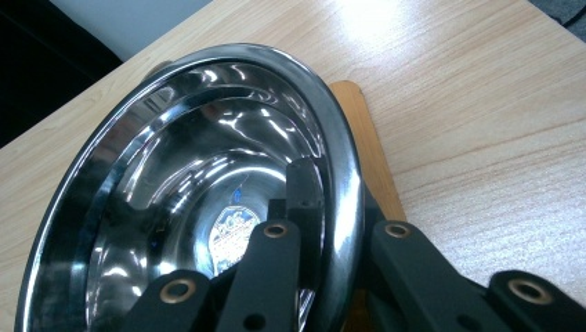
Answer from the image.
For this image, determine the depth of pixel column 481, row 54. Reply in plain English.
Looks like 130 mm.

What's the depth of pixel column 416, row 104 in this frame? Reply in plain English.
Its depth is about 134 mm.

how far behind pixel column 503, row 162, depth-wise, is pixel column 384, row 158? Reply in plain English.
Looks like 20 mm.

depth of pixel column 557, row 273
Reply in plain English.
Looks like 85 mm.

